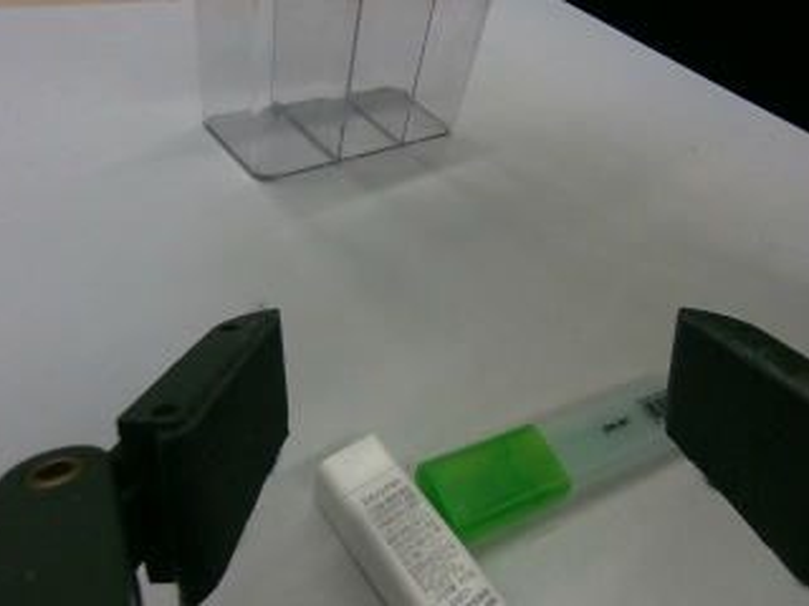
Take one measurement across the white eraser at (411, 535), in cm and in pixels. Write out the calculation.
True size ~ 2.3 cm
Endpoints: (366, 571), (439, 513)
Apparent size = sqrt((439 - 366)**2 + (571 - 513)**2) = 93 px
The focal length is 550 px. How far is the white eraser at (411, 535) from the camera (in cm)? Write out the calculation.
Distance from the camera = focal length * true size / apparent size = 550 * 2.3 / 93 = 13.6 cm
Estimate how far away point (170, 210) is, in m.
0.22
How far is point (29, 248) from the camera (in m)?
0.19
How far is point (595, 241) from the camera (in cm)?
28.1
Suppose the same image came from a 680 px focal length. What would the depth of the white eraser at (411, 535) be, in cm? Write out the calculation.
Distance from the camera = focal length * true size / apparent size = 680 * 2.3 / 93 = 16.8 cm
